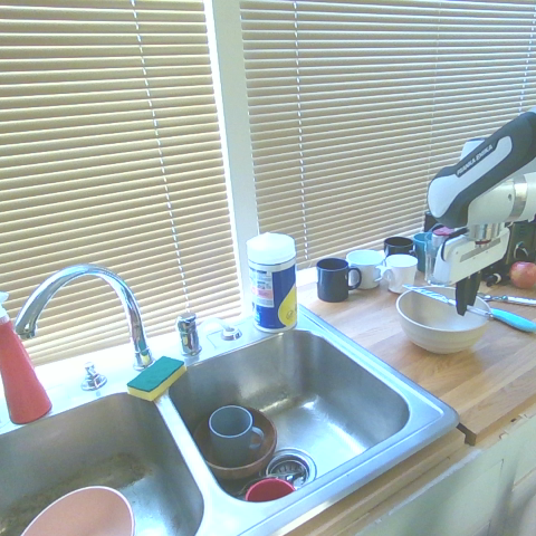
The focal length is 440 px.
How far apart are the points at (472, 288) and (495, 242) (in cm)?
10.0
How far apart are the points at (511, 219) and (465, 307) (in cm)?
24.2
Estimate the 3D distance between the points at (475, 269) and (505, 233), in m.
0.101
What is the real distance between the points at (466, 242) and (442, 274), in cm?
7.2
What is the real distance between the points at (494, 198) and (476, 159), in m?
0.101
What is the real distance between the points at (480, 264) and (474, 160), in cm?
31.0
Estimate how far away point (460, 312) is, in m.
0.908
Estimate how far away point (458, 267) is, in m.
0.818
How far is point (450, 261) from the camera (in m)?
0.797
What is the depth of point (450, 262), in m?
0.798
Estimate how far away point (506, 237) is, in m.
0.886
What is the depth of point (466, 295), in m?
0.880
